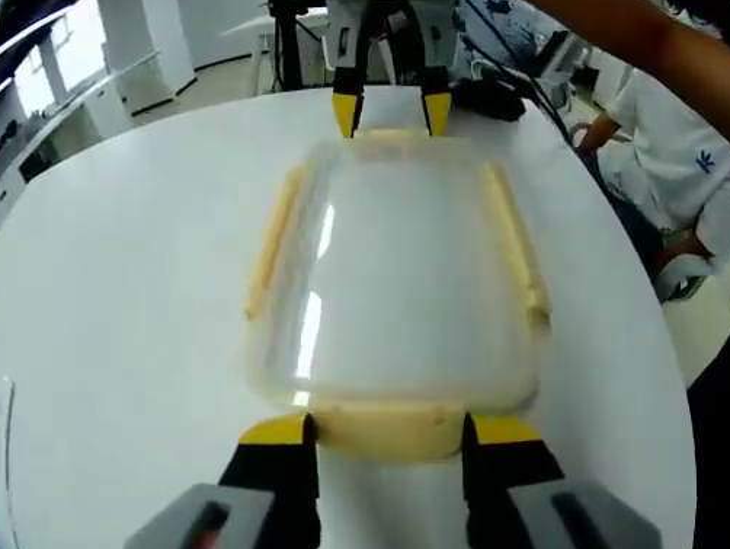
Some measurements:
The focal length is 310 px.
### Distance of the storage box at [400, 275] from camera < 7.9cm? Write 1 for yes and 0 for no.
0

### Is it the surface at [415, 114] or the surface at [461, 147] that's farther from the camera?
The surface at [415, 114]

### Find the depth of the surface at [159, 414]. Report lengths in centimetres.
Around 13.5cm

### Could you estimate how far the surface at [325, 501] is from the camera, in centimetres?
Around 11.2cm

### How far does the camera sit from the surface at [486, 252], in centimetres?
Around 17.2cm

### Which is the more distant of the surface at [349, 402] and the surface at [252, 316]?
The surface at [252, 316]

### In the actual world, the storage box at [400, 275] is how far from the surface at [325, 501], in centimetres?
Around 12.3cm

